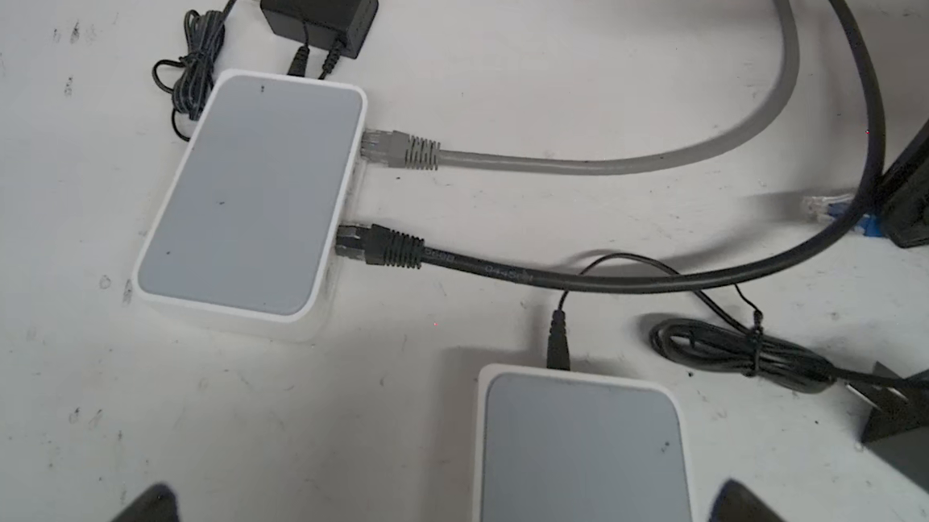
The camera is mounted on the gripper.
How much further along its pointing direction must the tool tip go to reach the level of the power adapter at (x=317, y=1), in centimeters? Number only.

22.1

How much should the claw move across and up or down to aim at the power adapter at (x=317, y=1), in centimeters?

left 5.7, then up 4.8

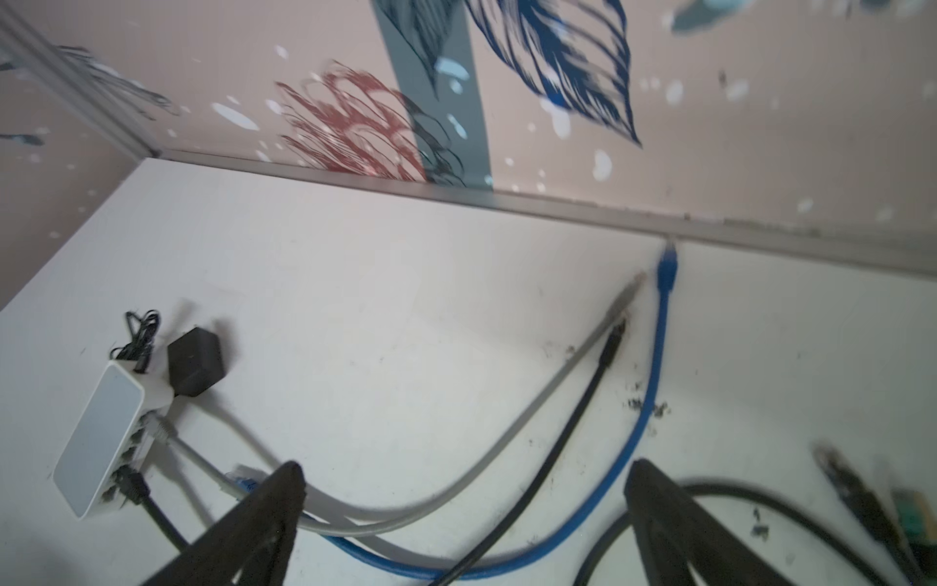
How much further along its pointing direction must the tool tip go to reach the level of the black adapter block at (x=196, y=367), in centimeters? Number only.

17.9

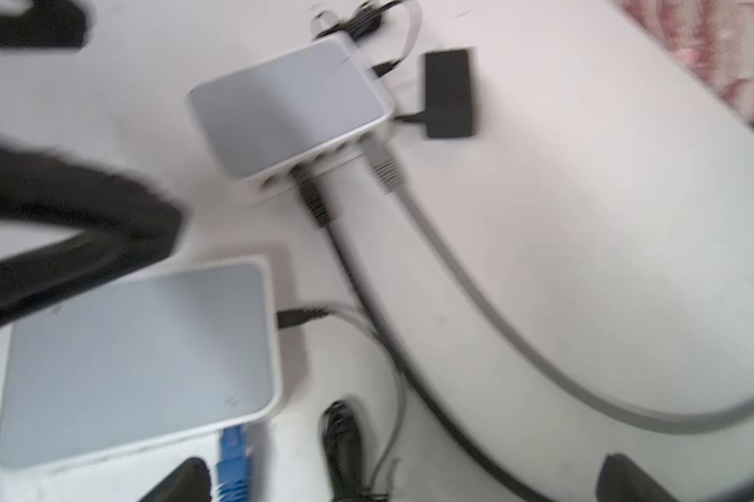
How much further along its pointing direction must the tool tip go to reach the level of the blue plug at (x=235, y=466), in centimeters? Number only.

4.6

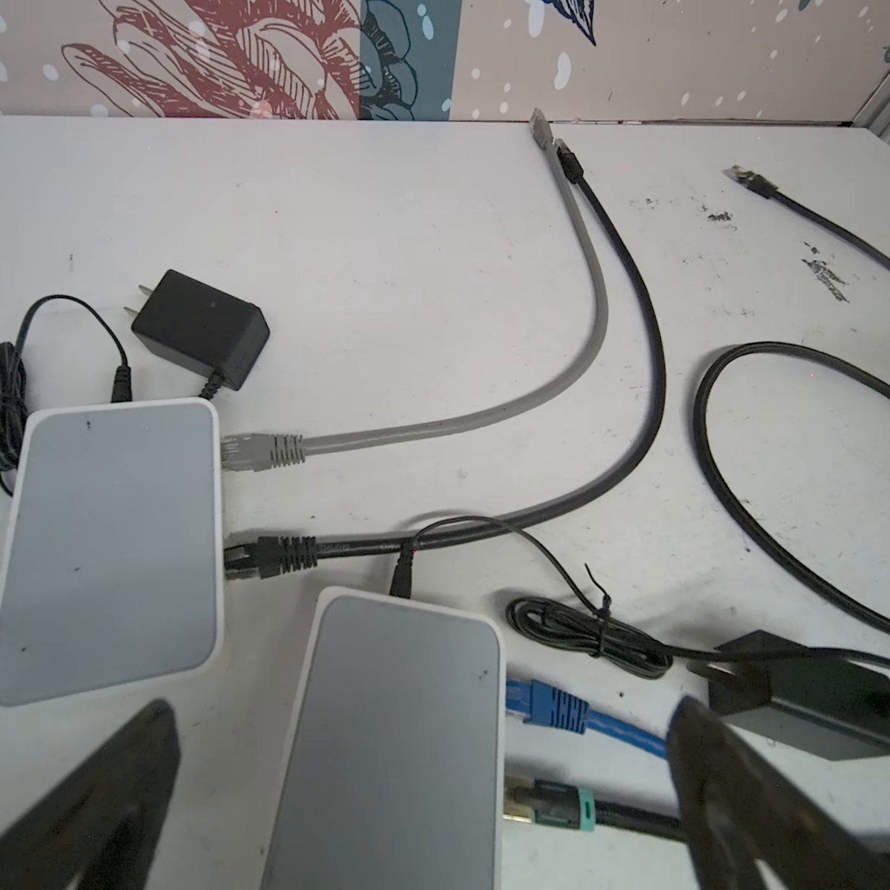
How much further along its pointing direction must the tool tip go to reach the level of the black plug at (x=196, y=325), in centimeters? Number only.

16.7

